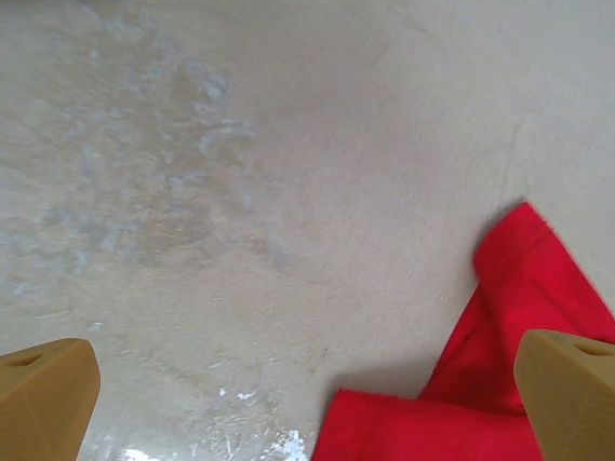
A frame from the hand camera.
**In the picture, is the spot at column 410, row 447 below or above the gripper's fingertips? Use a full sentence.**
In the picture, the spot at column 410, row 447 is below the gripper's fingertips.

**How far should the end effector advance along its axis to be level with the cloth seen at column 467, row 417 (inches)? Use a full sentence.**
Along the gripper's pointing direction, the cloth seen at column 467, row 417 lies ahead of the fingertips by 2.1 inches.

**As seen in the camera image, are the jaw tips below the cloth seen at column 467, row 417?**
No.

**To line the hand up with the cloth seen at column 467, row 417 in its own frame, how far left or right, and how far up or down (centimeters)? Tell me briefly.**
It's 7.3 centimeters right and 9.4 centimeters down.

